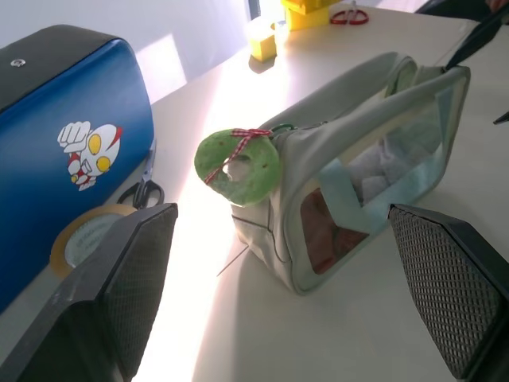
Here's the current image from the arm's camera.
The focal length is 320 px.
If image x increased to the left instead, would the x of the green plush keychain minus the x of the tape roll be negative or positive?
negative

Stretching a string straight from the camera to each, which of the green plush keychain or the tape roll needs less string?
the green plush keychain

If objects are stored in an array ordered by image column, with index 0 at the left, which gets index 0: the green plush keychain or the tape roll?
the tape roll

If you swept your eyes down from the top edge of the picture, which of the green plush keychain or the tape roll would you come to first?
the green plush keychain

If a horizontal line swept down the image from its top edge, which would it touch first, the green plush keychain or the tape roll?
the green plush keychain

